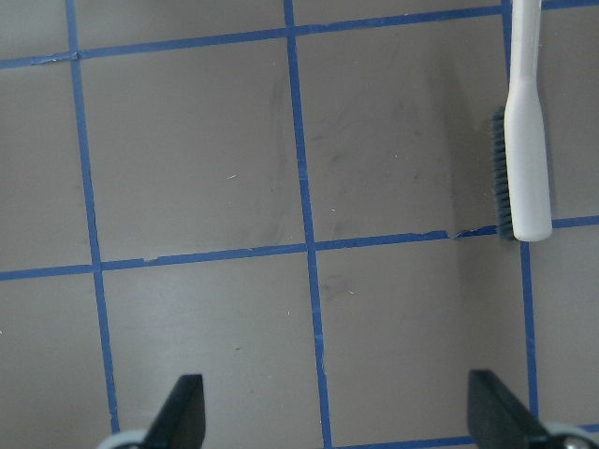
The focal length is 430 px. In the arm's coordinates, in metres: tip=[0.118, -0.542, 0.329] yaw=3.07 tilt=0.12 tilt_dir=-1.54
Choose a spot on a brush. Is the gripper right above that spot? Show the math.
Brush: at (518, 130)
Spot straight below the gripper: (319, 281)
Offset right in the image ≈ 0.196 m
Offset up in the image ≈ 0.149 m
Image right, in the arm's axes = (cos(yaw), sin(yaw)) = (cos(3.07), sin(3.07)) = (-0.997, 0.072)
Image up, in the arm's axes = (-sin(yaw), cos(yaw)) = (-0.072, -0.997)
Move = offset right · image right + offset up · image up = 0.196 · (-0.997, 0.072) + 0.149 · (-0.072, -0.997) = (-0.206, -0.134) m
New position = tip + move = (0.118, -0.542) + (-0.206, -0.134) = (-0.088, -0.676) m
Distance to move = √((-0.206)² + (-0.134)²) = 0.246 m
Lined up (within 0.02 m)? 0.246 ≥ 0.02, so no
